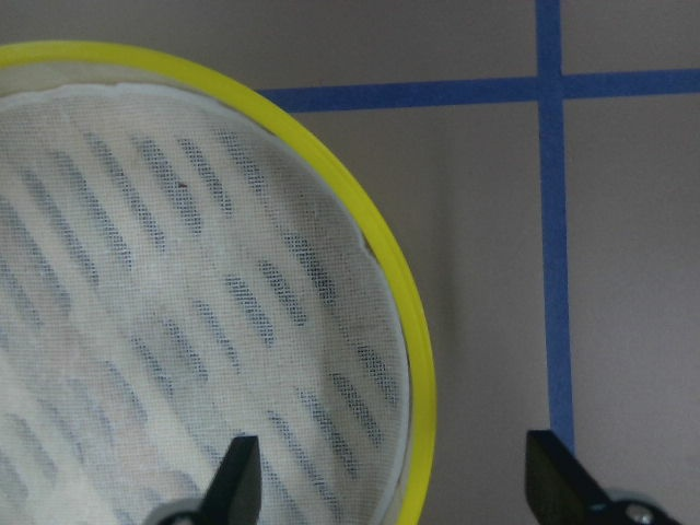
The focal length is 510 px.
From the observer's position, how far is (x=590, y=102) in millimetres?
201

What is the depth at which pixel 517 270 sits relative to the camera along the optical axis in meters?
0.206

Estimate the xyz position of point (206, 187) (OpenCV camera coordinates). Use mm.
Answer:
(-55, -26, 183)

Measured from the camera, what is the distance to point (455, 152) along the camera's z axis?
0.666ft

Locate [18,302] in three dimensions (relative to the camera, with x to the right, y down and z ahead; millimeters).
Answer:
(-124, 16, 184)

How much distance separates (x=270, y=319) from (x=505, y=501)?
0.125m

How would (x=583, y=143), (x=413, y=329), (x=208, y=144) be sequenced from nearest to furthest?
(x=413, y=329)
(x=208, y=144)
(x=583, y=143)

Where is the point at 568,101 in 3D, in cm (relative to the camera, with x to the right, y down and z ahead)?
(8.4, -6.3, 20.1)

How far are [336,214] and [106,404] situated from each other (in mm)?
110

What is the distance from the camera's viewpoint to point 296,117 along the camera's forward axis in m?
0.203

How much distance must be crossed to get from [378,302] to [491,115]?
0.089m

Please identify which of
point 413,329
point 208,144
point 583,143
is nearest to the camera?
point 413,329

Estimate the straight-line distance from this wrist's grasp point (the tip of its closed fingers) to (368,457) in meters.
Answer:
0.032

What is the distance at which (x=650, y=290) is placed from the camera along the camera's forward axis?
0.205 meters

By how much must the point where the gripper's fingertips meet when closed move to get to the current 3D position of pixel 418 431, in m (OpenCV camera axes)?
(0.009, -0.005, 0.001)

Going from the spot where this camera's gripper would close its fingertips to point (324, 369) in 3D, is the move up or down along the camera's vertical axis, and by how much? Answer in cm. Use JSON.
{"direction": "up", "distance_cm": 1.9}

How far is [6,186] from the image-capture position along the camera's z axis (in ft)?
0.595

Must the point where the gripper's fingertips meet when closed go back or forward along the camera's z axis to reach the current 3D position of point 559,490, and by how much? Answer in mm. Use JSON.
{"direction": "back", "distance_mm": 36}

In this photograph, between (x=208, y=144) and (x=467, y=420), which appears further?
(x=467, y=420)

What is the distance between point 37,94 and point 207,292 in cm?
8.9

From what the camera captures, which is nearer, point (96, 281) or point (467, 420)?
point (96, 281)

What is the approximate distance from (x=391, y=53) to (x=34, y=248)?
15.3 centimetres

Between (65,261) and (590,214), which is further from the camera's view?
(590,214)

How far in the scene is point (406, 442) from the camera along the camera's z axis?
0.583 feet

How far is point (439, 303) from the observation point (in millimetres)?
207

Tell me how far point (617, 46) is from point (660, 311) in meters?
0.108

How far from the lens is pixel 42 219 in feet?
0.598
